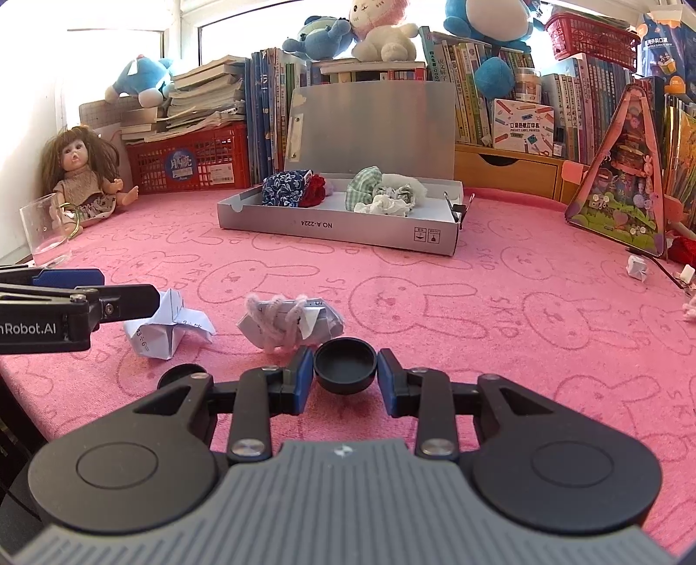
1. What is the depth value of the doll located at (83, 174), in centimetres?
I'd estimate 48.0 cm.
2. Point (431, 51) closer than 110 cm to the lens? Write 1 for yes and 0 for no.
1
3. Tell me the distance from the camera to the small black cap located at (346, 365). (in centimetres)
The camera is 15.0 cm from the small black cap located at (346, 365).
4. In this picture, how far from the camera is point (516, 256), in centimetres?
30.9 cm, roughly.
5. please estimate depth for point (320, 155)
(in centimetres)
I'd say 57.0 cm.
